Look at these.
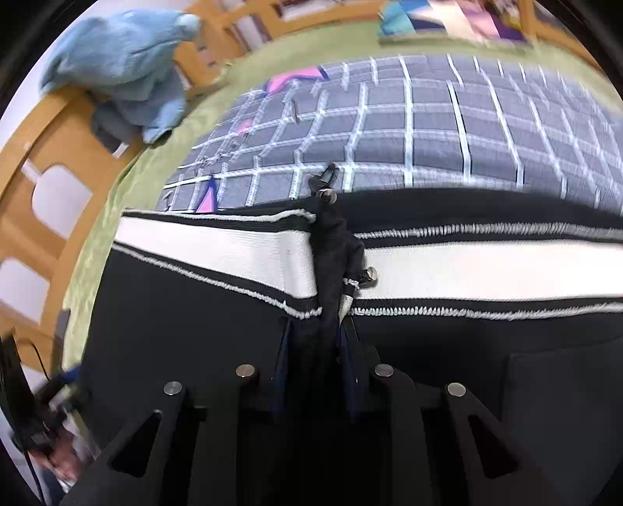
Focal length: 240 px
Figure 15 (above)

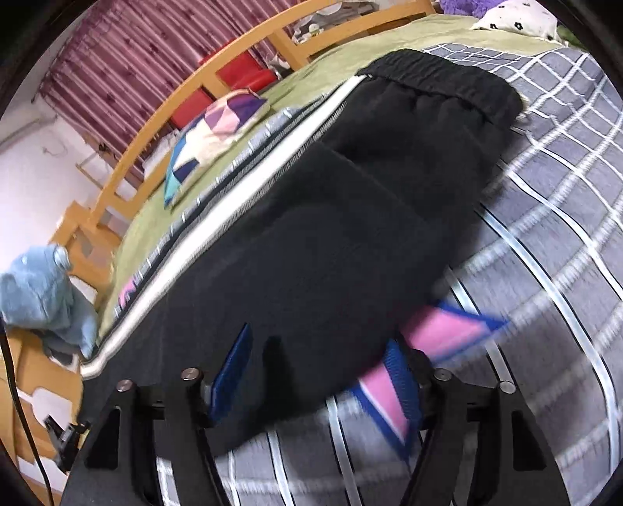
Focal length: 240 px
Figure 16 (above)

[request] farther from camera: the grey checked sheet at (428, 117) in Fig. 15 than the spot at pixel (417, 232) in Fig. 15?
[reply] yes
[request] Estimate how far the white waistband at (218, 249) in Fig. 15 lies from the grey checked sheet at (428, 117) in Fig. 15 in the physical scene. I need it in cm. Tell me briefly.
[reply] I get 18.0 cm.
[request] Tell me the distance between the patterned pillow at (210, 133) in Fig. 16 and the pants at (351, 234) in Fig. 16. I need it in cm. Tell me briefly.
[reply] 52.7 cm
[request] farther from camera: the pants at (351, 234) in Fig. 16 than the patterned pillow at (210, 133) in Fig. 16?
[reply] no
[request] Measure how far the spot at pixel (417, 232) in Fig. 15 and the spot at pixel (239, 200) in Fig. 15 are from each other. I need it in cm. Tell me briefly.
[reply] Around 14.2 cm.
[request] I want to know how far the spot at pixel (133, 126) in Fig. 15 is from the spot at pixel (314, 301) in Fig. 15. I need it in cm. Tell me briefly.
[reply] Roughly 73.9 cm.
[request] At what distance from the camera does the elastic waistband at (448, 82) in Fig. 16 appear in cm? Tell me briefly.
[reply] Maybe 10.7 cm.
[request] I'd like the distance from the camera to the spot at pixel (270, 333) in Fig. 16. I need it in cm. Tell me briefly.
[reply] 12.4 cm, roughly.
